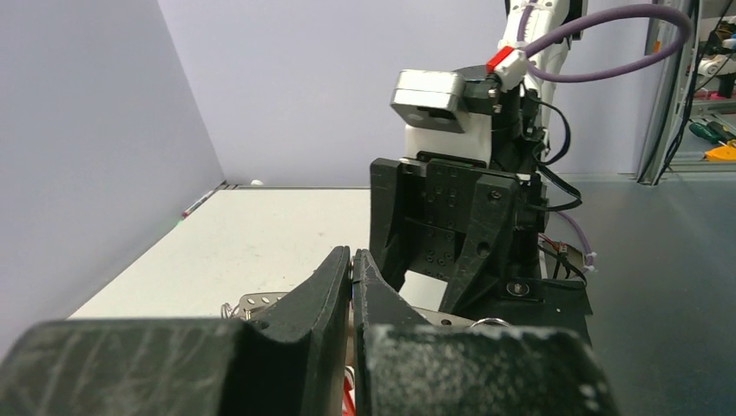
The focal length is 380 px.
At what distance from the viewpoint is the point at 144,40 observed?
2.753 feet

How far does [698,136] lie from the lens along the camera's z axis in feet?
2.922

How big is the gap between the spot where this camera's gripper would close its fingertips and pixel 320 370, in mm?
80

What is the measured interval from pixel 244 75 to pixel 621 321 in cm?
89.7

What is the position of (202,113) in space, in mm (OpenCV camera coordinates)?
(-440, -269, 1009)

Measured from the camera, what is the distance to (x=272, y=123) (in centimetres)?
95.9

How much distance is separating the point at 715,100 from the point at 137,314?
1.482m

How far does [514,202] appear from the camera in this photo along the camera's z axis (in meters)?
0.223

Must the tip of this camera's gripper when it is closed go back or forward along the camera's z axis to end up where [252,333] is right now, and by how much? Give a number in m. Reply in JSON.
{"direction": "back", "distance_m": 0.109}

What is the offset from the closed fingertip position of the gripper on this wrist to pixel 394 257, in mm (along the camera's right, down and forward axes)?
(26, 15, 119)

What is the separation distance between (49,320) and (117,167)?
0.317 meters

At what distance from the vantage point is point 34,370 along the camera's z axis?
0.031 meters

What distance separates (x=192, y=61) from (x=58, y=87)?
12.73 inches

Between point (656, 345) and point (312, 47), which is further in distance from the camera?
point (312, 47)

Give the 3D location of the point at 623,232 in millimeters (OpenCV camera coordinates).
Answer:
(431, 34, 622)

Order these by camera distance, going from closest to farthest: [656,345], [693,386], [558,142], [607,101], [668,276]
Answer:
1. [693,386]
2. [656,345]
3. [668,276]
4. [607,101]
5. [558,142]

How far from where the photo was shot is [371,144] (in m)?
0.906

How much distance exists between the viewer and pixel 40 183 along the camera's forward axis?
0.654 meters

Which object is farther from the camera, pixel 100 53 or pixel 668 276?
pixel 100 53

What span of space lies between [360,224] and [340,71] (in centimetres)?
34.7

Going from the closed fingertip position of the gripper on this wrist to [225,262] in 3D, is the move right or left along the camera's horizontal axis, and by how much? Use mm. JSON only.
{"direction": "left", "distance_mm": 269}

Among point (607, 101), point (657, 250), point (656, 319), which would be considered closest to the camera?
point (656, 319)

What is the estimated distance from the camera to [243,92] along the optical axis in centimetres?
93.6

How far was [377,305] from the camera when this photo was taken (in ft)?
0.286

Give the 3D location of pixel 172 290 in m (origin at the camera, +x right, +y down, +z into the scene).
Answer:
(-0.354, 0.143, 0.683)

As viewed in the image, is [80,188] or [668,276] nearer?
[668,276]

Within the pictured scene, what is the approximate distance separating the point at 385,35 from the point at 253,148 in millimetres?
467
